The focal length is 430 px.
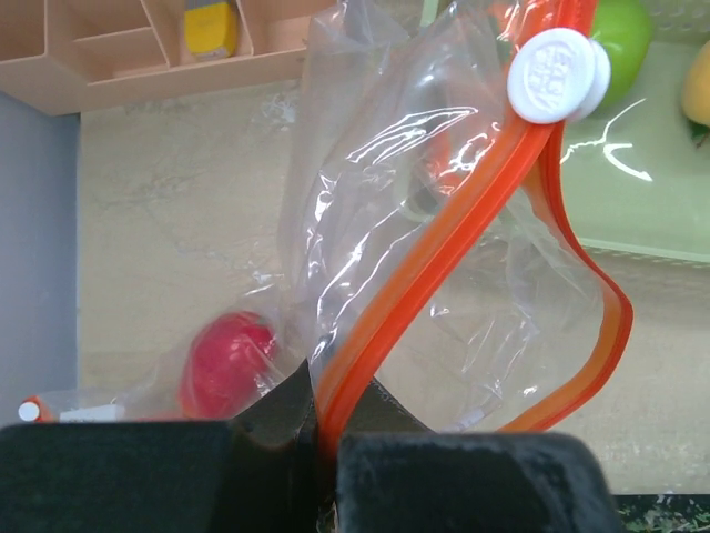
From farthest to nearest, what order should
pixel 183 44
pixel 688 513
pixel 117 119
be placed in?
pixel 117 119, pixel 183 44, pixel 688 513

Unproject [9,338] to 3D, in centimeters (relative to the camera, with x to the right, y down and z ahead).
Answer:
(-32.0, 6.2, 38.8)

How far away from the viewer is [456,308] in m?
0.377

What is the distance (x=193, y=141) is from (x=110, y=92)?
0.297ft

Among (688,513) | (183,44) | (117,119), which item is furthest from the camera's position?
(117,119)

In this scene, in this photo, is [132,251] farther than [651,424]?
Yes

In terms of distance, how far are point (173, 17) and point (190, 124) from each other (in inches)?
3.68

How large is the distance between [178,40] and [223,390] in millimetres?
318

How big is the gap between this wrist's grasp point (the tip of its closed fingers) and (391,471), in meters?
0.118

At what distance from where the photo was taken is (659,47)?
0.365 meters

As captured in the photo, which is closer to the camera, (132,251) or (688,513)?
(688,513)

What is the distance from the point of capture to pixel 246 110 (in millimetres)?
417

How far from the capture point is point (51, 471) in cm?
3.0

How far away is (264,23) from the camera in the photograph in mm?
407

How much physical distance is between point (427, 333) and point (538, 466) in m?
0.352

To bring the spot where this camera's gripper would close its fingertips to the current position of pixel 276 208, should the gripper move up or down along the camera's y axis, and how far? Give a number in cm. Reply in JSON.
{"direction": "up", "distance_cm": 8.3}

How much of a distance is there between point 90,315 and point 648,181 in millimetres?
526

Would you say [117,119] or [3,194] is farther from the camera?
[117,119]

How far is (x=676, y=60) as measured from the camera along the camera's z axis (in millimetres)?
362

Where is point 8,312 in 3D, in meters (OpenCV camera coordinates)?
(-0.322, 0.038, 0.389)

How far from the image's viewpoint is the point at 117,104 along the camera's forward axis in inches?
17.08

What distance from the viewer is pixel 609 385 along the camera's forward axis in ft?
1.151

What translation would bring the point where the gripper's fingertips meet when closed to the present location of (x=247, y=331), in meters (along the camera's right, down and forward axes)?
(-0.075, 0.020, 0.169)

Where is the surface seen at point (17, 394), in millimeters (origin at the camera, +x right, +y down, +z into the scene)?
(-314, 114, 390)

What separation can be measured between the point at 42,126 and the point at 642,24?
553 millimetres

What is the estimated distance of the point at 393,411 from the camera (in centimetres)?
8.3

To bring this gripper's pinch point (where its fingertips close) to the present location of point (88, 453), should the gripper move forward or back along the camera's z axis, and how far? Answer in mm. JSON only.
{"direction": "back", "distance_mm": 117}
